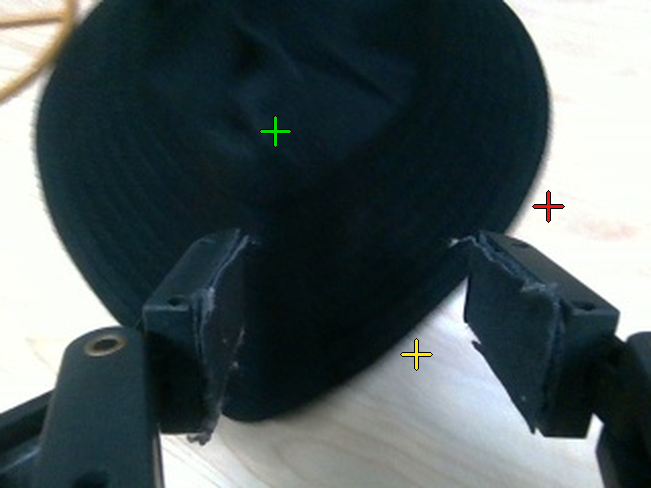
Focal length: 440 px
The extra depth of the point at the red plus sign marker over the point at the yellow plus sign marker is 33 millimeters.
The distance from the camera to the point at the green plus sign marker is 191 millimeters.
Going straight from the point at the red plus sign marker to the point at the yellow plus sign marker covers 93 millimeters.
